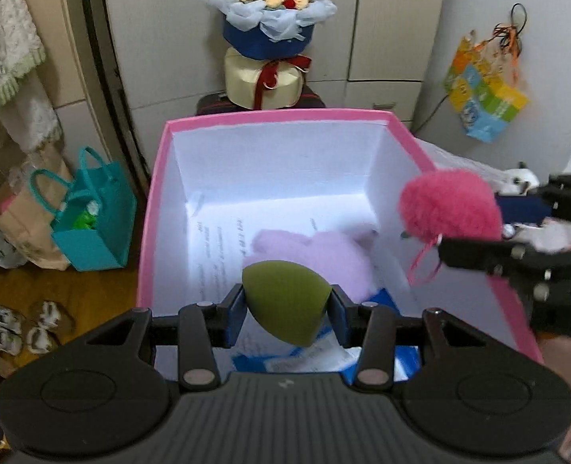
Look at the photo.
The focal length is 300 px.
Where in the image can you see an open pink box? Don't guess: give "n/a" if it isn't shown.
(277, 116)

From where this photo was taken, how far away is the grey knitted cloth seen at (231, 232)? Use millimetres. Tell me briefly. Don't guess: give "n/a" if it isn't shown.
n/a

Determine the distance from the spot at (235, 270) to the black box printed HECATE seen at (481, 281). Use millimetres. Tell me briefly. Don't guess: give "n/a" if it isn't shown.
n/a

